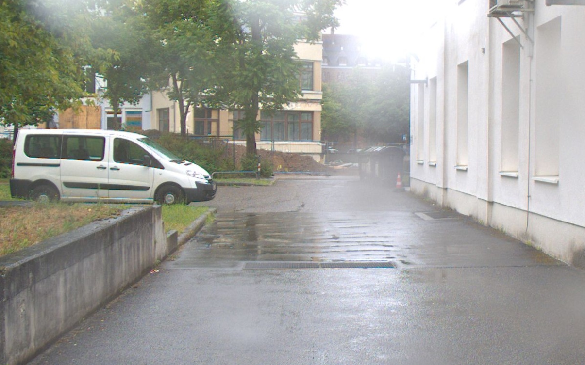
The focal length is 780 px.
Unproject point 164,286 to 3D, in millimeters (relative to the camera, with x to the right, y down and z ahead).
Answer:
(-1452, 1132, 9114)

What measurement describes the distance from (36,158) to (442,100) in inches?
393

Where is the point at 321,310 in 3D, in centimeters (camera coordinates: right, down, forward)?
(28, 118, 760)

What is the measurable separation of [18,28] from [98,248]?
364cm

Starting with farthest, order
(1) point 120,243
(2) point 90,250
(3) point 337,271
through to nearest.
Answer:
(3) point 337,271
(1) point 120,243
(2) point 90,250

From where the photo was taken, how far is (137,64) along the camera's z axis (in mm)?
36010

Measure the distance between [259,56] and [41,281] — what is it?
28949 mm

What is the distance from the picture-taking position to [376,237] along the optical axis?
45.6 ft

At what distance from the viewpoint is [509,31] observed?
1285 cm

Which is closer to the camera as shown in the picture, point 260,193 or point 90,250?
point 90,250

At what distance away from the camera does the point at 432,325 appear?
6950 mm

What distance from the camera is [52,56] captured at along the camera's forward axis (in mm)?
12586

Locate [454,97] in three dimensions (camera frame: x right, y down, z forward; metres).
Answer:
(3.88, -1.95, 18.47)

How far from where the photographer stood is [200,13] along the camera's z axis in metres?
39.5

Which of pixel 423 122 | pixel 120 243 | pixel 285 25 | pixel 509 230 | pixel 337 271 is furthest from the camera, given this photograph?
pixel 285 25

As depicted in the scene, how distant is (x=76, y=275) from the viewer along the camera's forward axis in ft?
22.4

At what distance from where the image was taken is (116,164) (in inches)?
757

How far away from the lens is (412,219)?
16.3 meters

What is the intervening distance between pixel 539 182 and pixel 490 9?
4.14 meters

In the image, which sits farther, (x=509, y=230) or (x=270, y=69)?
(x=270, y=69)

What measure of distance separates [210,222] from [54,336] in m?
10.5

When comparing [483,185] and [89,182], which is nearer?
[483,185]

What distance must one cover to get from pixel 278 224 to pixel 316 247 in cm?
327
